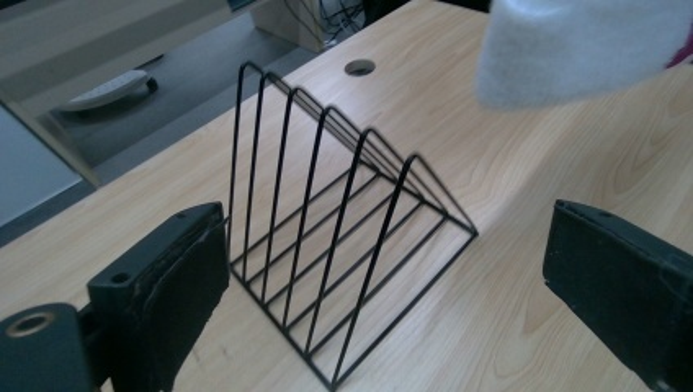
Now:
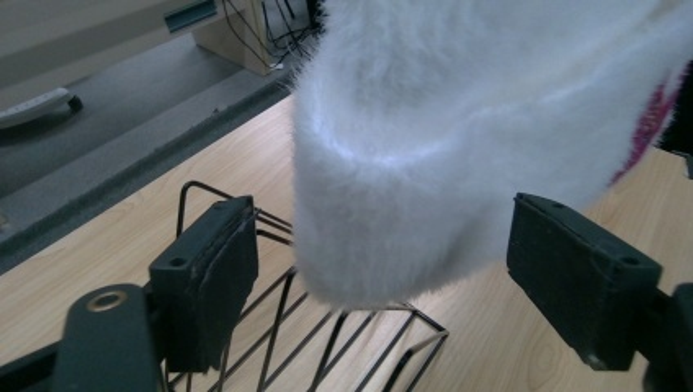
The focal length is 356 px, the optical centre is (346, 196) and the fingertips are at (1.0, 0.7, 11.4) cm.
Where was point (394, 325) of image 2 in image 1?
[426, 227]
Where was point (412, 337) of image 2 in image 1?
[443, 237]
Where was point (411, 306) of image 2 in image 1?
[443, 211]
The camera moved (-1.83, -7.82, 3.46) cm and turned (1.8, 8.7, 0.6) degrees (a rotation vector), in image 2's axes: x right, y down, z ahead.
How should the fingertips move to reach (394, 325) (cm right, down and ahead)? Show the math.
Same point in image 1: (426, 227)
Lens distortion: small
Without the rotation = (426, 227) rotated by (-1.8, -8.7, -0.6) degrees = (371, 237)
Parallax in y = 237 - 325 = -88 px
Pixels from centre = 237 - 196 = 41 px
Depth = (focal length · move down - pixels from centre · move ahead) / parallax = (356 · (-7.82) - 41 · 3.46) / (-88) = (-2783.92 - 141.86) / (-88) = -2925.78 / (-88) = 33.2 cm
Right of the camera = (x - centre x) · depth / focal length = (394 - 346) · 33.2 / 356 = 4.5 cm
Down from the camera = (y - centre y) · depth / focal length = (325 - 196) · 33.2 / 356 = 12.0 cm
From the fingertips = (right, down, depth) - fingertips = (4.5, 12.0, 33.2) - (1.0, 0.7, 11.4) = (3.5, 11.3, 21.8) cm
Between the fingers? no
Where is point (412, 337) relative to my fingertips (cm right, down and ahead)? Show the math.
Same point in image 1: (443, 237)
Lens distortion: small
Without the rotation = (443, 237) rotated by (-1.8, -8.7, -0.6) degrees = (388, 246)
Parallax in y = 246 - 337 = -91 px
Pixels from centre = 246 - 196 = 50 px
Depth = (focal length · move down - pixels from centre · move ahead) / parallax = (356 · (-7.82) - 50 · 3.46) / (-91) = (-2783.92 - 173) / (-91) = -2956.92 / (-91) = 32.5 cm
Right of the camera = (x - centre x) · depth / focal length = (412 - 346) · 32.5 / 356 = 6.0 cm
Down from the camera = (y - centre y) · depth / focal length = (337 - 196) · 32.5 / 356 = 12.9 cm
From the fingertips = (right, down, depth) - fingertips = (6.0, 12.9, 32.5) - (1.0, 0.7, 11.4) = (5.0, 12.2, 21.1) cm
Between the fingers? no
